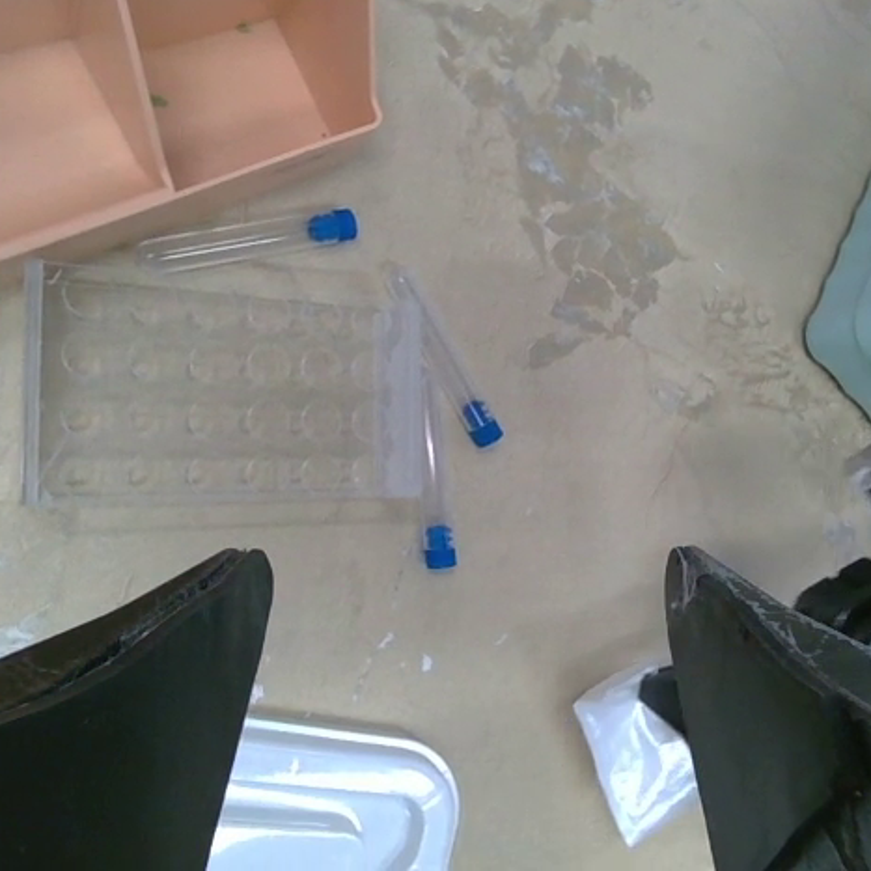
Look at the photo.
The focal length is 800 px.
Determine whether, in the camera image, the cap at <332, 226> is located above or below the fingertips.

Above.

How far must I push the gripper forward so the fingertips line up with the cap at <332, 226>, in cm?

19.1

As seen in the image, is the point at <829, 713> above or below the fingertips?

Below.

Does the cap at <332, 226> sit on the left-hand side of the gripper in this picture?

Yep.

